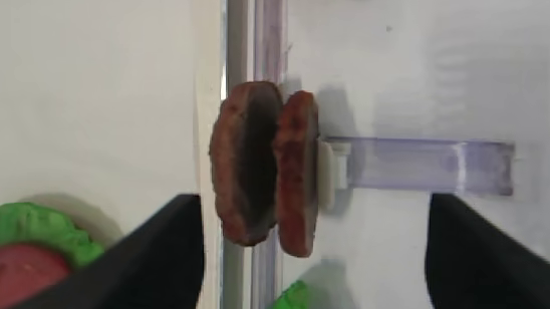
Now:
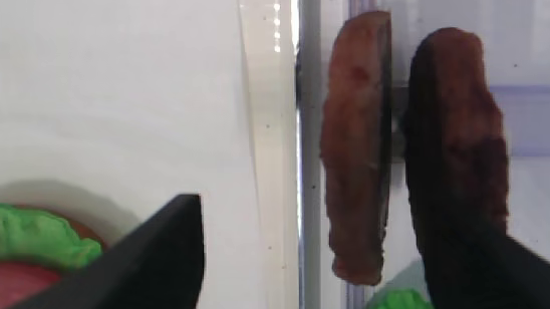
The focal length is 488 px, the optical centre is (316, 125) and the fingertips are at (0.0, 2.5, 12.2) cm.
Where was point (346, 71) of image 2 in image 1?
[226, 107]
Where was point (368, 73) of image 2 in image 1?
[237, 107]
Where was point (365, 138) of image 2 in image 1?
[231, 142]
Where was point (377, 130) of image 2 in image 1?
[240, 139]
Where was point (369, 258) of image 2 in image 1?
[238, 219]
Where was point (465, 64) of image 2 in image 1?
[293, 106]
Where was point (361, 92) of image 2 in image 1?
[231, 117]
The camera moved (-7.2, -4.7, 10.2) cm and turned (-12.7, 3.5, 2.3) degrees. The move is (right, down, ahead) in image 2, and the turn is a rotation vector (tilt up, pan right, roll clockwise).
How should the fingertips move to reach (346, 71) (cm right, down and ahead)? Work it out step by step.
Same point in image 1: (226, 107)
Lens distortion: small
Corrected for the turn = (226, 107) rotated by (12.7, -3.5, -2.3) degrees = (188, -1)
Disparity in x = 188 - 346 = -158 px
Pixels from centre = 188 - 316 = -128 px
Depth = (focal length * move right - pixels from centre * move ahead) / disparity = (488 * (-7.2) - (-128) * 10.2) / (-158) = (-3513.6 - (-1305.6)) / (-158) = -2208 / (-158) = 14.0 cm
Right of the camera = (x - centre x) * depth / focal length = (346 - 316) * 14.0 / 488 = 0.9 cm
Down from the camera = (y - centre y) * depth / focal length = (71 - 125) * 14.0 / 488 = -1.5 cm
From the fingertips = (right, down, depth) - fingertips = (0.9, -1.5, 14.0) - (0.0, 2.5, 12.2) = (0.9, -4.0, 1.8) cm
Between the fingers? no
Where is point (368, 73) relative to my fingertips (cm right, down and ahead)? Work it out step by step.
Same point in image 1: (237, 107)
Lens distortion: small
Corrected for the turn = (237, 107) rotated by (12.7, -3.5, -2.3) degrees = (200, -1)
Disparity in x = 200 - 368 = -168 px
Pixels from centre = 200 - 316 = -116 px
Depth = (focal length * move right - pixels from centre * move ahead) / disparity = (488 * (-7.2) - (-116) * 10.2) / (-168) = (-3513.6 - (-1183.2)) / (-168) = -2330.4 / (-168) = 13.9 cm
Right of the camera = (x - centre x) * depth / focal length = (368 - 316) * 13.9 / 488 = 1.5 cm
Down from the camera = (y - centre y) * depth / focal length = (73 - 125) * 13.9 / 488 = -1.5 cm
From the fingertips = (right, down, depth) - fingertips = (1.5, -1.5, 13.9) - (0.0, 2.5, 12.2) = (1.5, -4.0, 1.7) cm
Between the fingers? no
